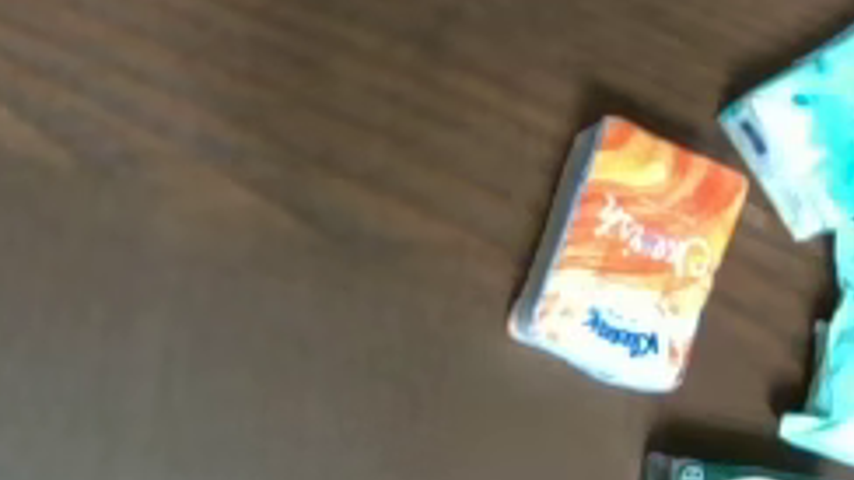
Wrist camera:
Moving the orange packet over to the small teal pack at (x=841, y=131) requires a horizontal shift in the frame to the right.
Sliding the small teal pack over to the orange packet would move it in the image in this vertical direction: down.
